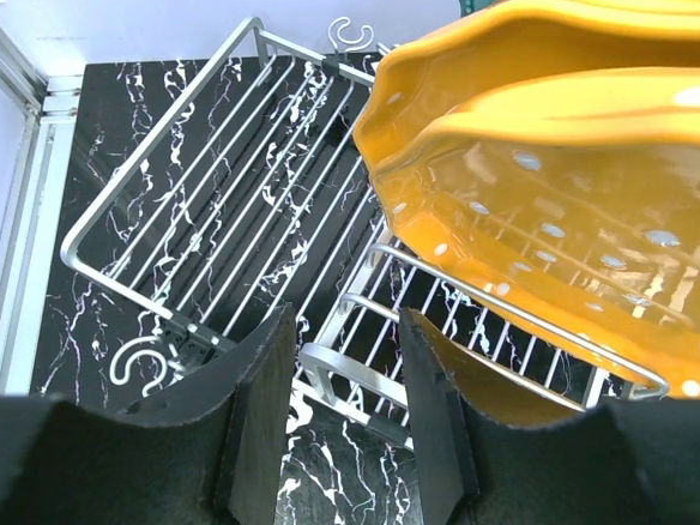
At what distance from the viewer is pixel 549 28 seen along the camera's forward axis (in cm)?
11.7

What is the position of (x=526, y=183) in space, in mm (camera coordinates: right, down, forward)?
(51, -23, 133)

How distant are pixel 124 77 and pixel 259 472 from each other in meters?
0.580

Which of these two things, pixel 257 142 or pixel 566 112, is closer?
pixel 566 112

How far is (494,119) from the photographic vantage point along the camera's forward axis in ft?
0.358

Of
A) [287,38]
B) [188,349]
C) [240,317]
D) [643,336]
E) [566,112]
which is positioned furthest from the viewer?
[287,38]

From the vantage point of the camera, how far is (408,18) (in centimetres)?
52.6

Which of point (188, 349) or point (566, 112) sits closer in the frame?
point (566, 112)

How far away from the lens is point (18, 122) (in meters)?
0.549

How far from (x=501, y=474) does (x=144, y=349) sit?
0.430 meters

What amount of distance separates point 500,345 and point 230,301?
10.18 inches

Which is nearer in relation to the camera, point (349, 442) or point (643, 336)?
point (643, 336)

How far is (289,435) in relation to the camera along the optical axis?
405 millimetres

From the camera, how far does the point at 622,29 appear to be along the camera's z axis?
10.7 centimetres

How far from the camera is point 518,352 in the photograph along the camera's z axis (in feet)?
1.427

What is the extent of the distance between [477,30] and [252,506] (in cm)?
13.0

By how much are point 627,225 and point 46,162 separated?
0.582 m

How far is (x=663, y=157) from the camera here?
95 mm

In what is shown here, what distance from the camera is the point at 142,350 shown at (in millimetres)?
430

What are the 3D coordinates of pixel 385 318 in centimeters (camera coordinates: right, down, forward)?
(3.4, 5.3, 44.5)

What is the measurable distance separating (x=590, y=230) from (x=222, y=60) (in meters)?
0.418

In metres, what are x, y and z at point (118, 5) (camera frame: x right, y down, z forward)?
(-0.243, -0.270, 0.487)

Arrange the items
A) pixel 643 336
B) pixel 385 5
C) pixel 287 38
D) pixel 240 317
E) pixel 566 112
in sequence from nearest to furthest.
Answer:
pixel 566 112
pixel 643 336
pixel 240 317
pixel 385 5
pixel 287 38
